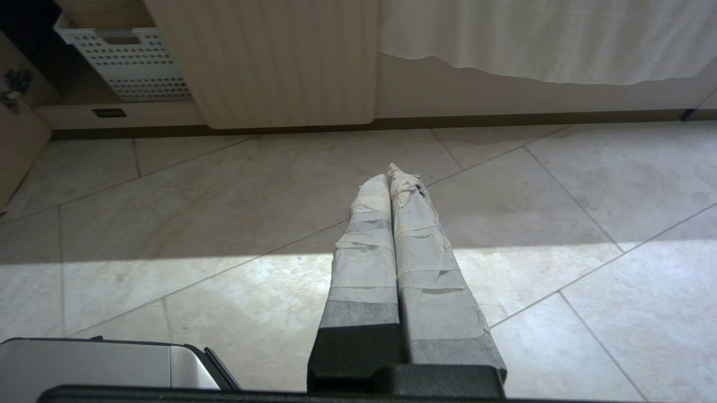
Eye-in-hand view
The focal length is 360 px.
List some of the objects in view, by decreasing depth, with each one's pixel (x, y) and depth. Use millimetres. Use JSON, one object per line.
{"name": "white plastic basket", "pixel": [144, 70], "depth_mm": 810}
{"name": "wooden cabinet door", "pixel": [23, 134], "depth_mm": 804}
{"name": "wooden cabinet door", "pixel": [243, 63], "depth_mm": 723}
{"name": "white curtain", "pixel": [608, 42], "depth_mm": 701}

